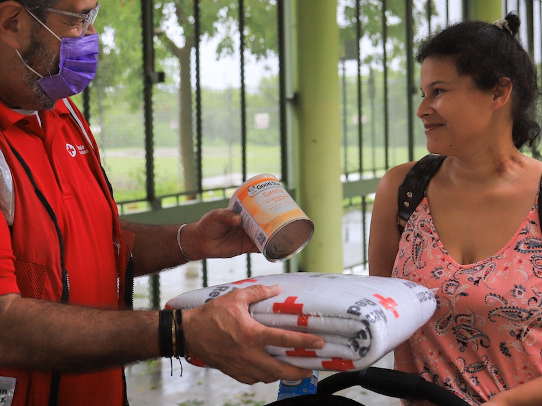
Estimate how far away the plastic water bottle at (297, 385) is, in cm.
147.3
